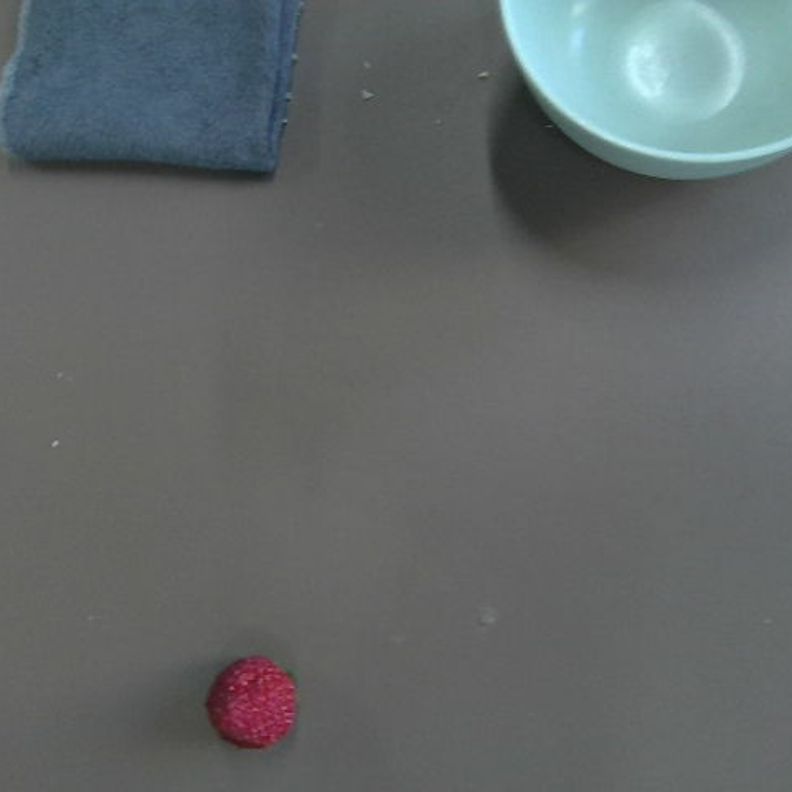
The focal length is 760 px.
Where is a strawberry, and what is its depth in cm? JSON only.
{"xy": [253, 693], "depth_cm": 26.7}
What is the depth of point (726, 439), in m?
0.284
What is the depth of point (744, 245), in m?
0.294
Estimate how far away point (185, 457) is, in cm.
30.9
